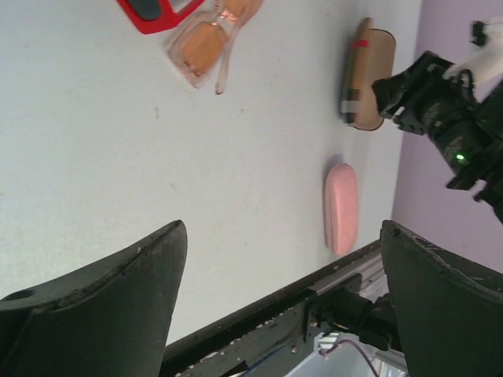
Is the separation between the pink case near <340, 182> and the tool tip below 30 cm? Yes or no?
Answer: No
